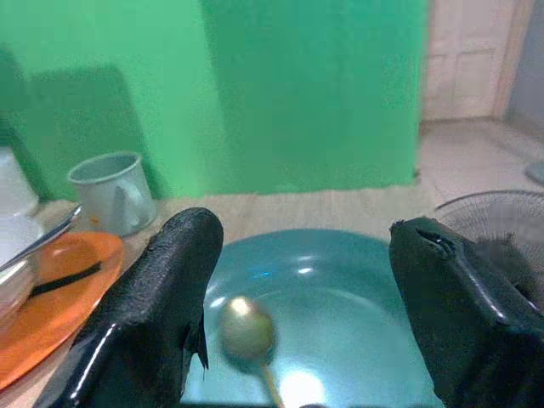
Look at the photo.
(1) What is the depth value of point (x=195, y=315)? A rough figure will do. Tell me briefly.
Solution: Point (x=195, y=315) appears at a camera distance of 8 centimeters.
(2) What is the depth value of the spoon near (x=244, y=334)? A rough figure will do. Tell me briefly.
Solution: The spoon near (x=244, y=334) appears at a camera distance of 24 centimeters.
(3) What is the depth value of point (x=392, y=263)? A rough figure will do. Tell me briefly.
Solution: Point (x=392, y=263) appears at a camera distance of 10 centimeters.
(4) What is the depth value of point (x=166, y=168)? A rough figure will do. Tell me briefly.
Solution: Point (x=166, y=168) appears at a camera distance of 45 centimeters.
